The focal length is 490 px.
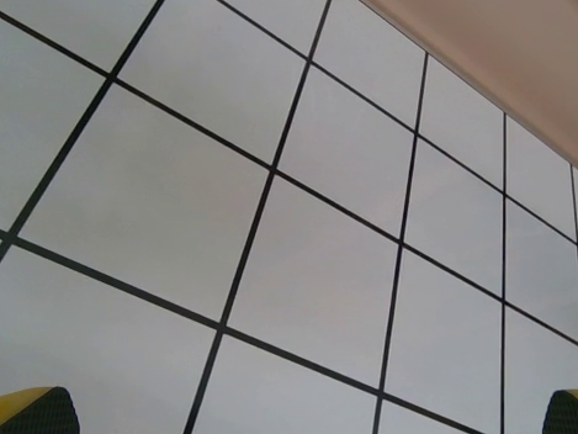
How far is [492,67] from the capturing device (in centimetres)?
45.7

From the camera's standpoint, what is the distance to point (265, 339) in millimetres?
245

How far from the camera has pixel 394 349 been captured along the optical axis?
0.931 feet

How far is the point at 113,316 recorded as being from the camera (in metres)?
0.213

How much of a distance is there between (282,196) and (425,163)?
137mm

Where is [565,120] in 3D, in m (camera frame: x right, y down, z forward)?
(0.281, -0.098, 0.488)

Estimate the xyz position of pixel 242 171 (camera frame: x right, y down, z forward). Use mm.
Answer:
(-26, -25, 278)

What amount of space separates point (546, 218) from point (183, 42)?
13.30 inches

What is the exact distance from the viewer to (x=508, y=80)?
1.522 ft

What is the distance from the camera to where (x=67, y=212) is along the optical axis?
8.68 inches

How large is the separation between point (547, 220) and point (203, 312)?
1.098ft

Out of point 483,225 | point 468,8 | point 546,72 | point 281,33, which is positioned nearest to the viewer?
point 281,33

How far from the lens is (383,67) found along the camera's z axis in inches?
15.21

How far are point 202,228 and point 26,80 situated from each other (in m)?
0.108

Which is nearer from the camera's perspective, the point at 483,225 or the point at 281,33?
the point at 281,33

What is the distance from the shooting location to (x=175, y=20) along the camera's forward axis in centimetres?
29.7

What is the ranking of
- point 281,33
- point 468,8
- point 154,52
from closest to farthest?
point 154,52 < point 281,33 < point 468,8

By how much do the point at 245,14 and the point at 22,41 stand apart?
0.466ft

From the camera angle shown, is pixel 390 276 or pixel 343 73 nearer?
pixel 390 276

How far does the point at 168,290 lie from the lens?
0.230 meters

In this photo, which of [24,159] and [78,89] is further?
[78,89]

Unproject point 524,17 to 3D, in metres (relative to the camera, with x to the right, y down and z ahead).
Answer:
(0.204, -0.172, 0.419)

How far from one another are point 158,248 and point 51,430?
152mm
